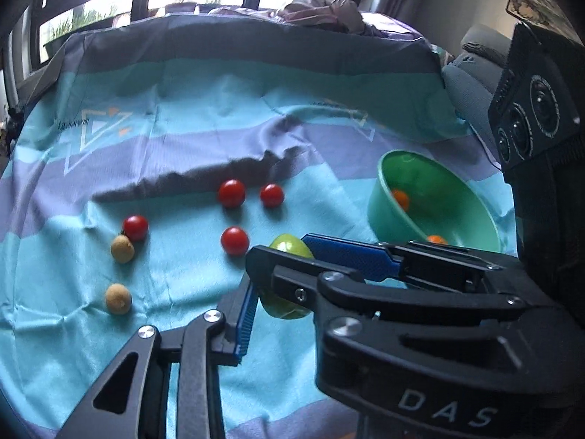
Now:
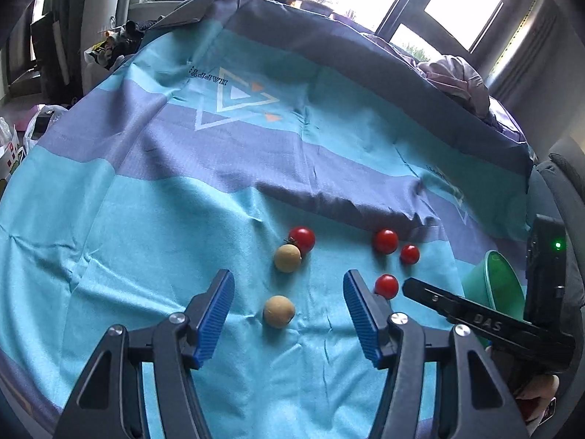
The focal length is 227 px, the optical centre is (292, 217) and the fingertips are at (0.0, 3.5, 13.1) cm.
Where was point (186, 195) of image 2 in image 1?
[51, 232]
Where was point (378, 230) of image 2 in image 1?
[219, 186]
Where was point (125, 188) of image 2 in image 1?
[26, 246]
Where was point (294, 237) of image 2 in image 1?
[124, 228]
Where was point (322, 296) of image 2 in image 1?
[163, 274]
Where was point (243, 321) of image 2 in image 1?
[81, 313]
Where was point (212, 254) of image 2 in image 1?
[67, 268]
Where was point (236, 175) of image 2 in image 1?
[84, 197]
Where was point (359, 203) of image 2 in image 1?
[187, 169]
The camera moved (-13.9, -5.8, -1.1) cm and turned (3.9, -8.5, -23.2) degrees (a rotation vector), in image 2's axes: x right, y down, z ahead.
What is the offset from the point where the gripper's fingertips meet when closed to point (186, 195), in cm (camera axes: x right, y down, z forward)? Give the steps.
In image 1: (51, 232)
Lens distortion: too large to triangulate
Depth by eye ~ 19.7 cm
Right of the camera ~ -10.0 cm
Down from the camera ~ -2.0 cm
Offset = (right, down, depth) - fingertips = (-10.0, -2.0, 19.7) - (0.0, 3.5, 13.1) = (-10.0, -5.5, 6.6) cm
Between the fingers? no
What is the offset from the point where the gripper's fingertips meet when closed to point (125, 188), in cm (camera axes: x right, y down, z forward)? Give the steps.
In image 1: (26, 246)
Lens distortion: too large to triangulate
Depth by eye ~ 19.2 cm
Right of the camera ~ -17.8 cm
Down from the camera ~ -3.1 cm
Offset = (right, down, depth) - fingertips = (-17.8, -3.1, 19.2) - (0.0, 3.5, 13.1) = (-17.8, -6.6, 6.1) cm
Between the fingers? no
